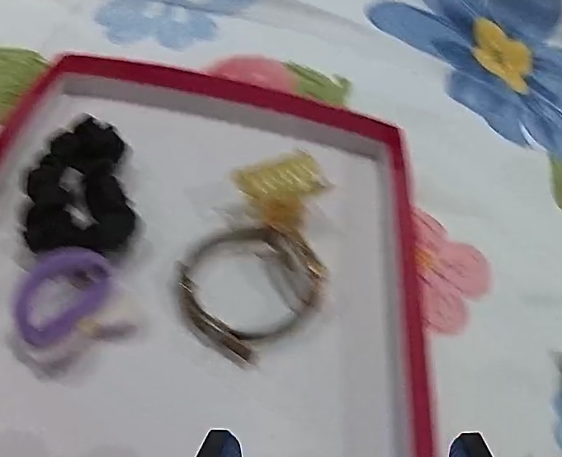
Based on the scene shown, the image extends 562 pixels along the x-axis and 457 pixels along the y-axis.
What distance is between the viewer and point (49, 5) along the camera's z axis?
0.308 m

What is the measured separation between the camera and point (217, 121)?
0.297 metres

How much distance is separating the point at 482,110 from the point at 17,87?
0.340m

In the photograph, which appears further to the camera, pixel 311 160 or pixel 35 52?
pixel 35 52

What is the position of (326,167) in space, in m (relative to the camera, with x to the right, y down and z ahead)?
(0.026, -0.036, 0.299)

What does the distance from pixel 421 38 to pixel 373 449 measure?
349mm

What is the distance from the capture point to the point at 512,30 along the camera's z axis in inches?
18.39

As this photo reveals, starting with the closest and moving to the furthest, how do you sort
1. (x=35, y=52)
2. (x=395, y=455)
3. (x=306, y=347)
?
(x=395, y=455)
(x=306, y=347)
(x=35, y=52)

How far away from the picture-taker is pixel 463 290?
270 millimetres

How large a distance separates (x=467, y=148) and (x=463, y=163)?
0.019m

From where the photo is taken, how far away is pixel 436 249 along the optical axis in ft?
0.928

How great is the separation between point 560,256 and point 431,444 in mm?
210

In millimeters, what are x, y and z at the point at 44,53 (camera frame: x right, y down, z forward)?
(-151, -116, 287)

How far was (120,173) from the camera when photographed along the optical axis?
25.3cm

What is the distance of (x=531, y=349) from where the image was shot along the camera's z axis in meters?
0.260

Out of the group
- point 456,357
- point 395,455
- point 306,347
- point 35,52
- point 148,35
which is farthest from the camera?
point 148,35

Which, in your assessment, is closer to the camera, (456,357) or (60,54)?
(456,357)

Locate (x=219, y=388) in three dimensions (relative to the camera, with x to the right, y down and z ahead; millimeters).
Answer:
(-25, 63, 196)

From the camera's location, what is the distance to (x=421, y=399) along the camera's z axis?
7.49 inches

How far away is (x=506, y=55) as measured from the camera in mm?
454

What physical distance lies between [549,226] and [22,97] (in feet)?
1.137

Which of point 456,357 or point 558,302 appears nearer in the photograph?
point 456,357

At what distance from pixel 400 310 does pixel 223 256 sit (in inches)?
3.42
